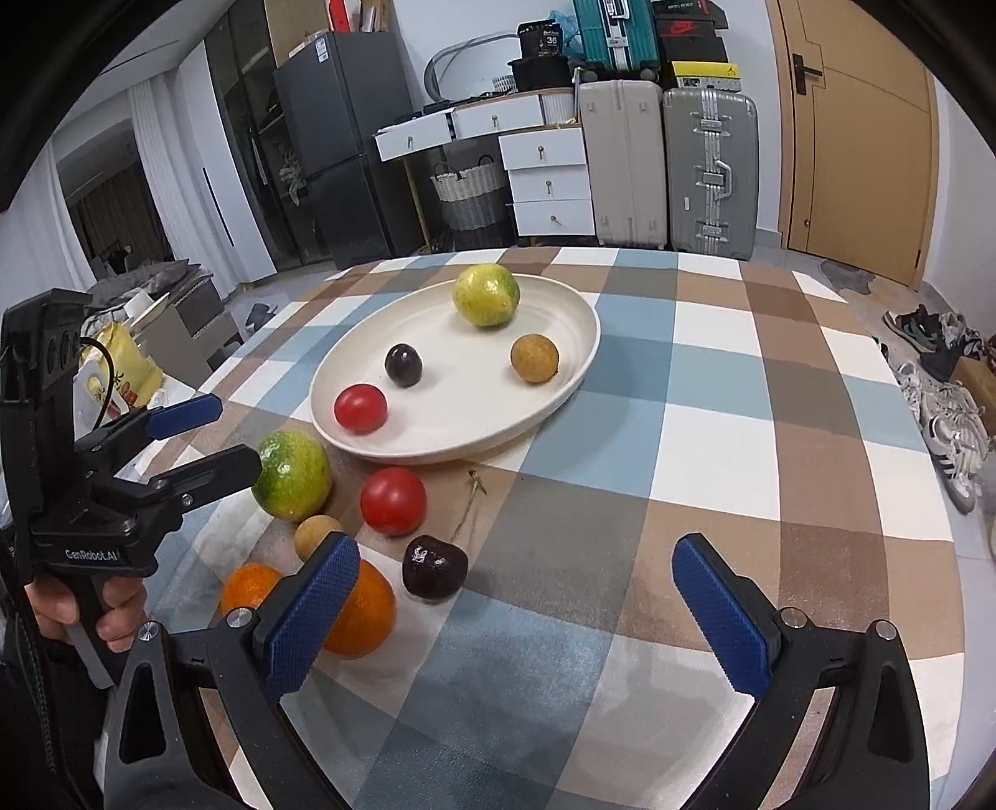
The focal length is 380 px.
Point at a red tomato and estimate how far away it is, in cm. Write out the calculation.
Location: (392, 499)
Endpoints: (393, 467), (393, 536)
Size in pixels = 536 - 467 = 69 px
True size: about 3.1 cm
Distance = focal length * true size / size in pixels = 380 * 3.1 / 69 = 17.1 cm
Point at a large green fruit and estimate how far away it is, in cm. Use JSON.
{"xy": [292, 488], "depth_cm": 16.0}
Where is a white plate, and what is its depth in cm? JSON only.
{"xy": [468, 403], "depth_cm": 22.6}
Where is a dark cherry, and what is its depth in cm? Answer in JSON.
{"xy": [434, 569], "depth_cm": 13.6}
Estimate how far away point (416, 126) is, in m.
1.20
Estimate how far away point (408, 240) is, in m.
1.80
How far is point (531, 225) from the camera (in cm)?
146.8
